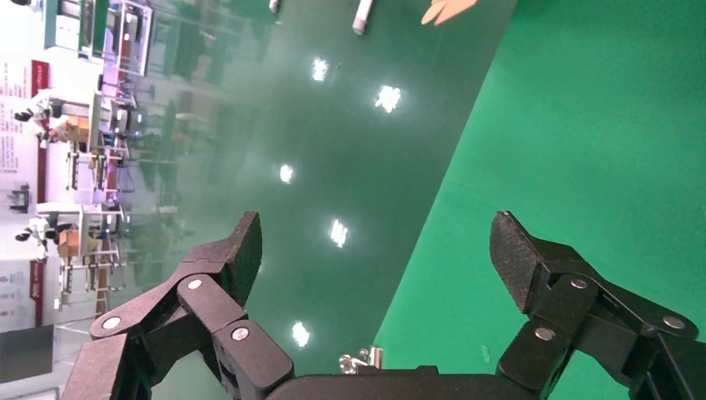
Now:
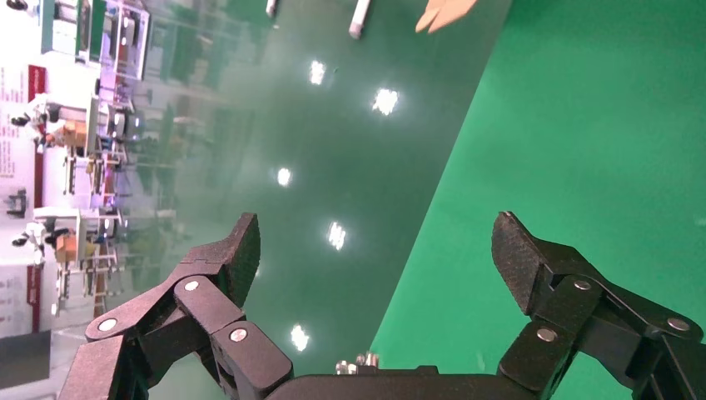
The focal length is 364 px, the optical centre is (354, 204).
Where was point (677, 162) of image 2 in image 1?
[686, 158]
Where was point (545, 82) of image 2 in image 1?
[552, 77]
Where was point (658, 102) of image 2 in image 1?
[667, 97]
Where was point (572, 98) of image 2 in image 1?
[579, 93]
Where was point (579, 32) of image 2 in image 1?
[586, 26]
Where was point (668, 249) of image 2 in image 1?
[676, 246]
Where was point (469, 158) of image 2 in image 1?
[474, 154]
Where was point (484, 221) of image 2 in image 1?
[489, 217]
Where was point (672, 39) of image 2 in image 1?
[682, 33]
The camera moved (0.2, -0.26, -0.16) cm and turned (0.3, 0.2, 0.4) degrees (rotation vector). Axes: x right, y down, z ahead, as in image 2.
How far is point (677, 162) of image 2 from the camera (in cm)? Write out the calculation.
In image 1: (686, 158)
Lens distortion: small
Without the rotation = (686, 158) rotated by (-0.3, -0.2, -0.4) degrees = (683, 158)
Parallax in x = 683 - 677 = 6 px, too small to triangulate
Depth ~ 23.5 cm
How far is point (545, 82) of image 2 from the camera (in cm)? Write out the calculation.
In image 1: (552, 77)
Lens distortion: small
Without the rotation = (552, 77) rotated by (-0.3, -0.2, -0.4) degrees = (549, 78)
Parallax in x = 549 - 545 = 4 px, too small to triangulate
Depth ~ 29.7 cm
